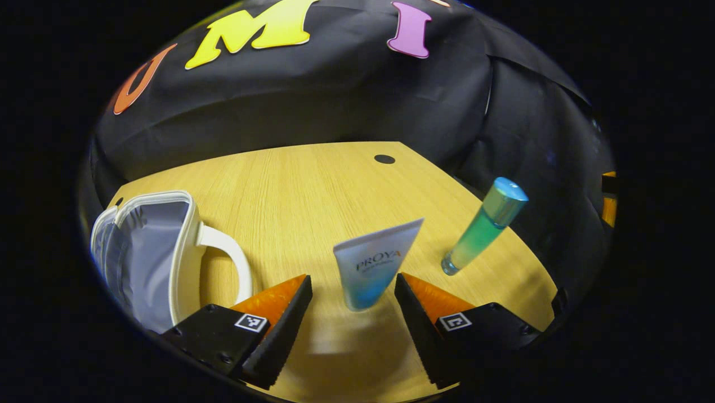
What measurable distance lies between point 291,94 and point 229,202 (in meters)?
0.31

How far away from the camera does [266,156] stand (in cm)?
39.6

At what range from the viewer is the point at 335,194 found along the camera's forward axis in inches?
12.09

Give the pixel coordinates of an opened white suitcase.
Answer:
[145,252]

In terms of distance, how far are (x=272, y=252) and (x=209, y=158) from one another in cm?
39.4

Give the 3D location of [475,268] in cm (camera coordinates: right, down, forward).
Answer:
(16.7, 10.6, 19.6)

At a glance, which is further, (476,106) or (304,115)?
(476,106)

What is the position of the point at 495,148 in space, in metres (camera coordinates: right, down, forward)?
(0.570, -0.251, 0.546)

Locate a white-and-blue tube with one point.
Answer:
(372,264)

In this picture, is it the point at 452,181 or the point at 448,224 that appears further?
the point at 452,181

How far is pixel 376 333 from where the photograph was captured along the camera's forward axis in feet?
0.43

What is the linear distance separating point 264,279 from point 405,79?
1.972ft

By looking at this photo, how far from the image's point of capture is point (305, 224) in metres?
0.24

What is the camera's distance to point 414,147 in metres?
0.57

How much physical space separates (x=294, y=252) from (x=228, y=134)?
0.39m

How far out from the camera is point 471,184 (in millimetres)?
686

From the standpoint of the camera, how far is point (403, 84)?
398 mm

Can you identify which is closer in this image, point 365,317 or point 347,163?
point 365,317

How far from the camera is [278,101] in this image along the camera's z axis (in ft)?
1.10

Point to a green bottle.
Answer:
[481, 230]

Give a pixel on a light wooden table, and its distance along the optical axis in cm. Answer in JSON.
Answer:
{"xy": [313, 185], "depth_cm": 32.2}
